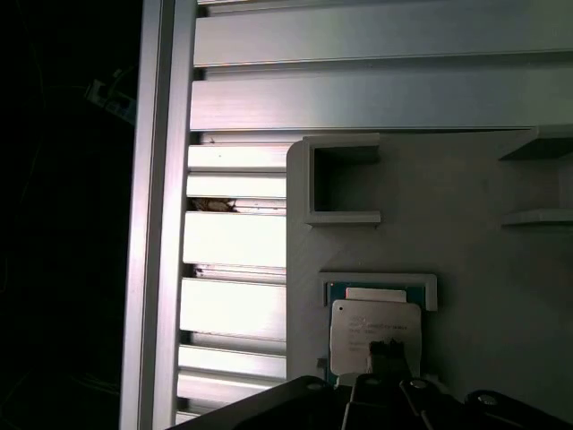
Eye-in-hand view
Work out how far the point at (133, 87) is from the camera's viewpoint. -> Looks like 106.9 centimetres.
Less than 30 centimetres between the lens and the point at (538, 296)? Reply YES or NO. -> YES
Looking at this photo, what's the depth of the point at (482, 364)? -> That's 16.6 centimetres.
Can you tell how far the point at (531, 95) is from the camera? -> That's 17.6 centimetres.
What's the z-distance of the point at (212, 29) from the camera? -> 21.2 centimetres or so.
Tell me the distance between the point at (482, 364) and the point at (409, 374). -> Just about 6.3 centimetres.
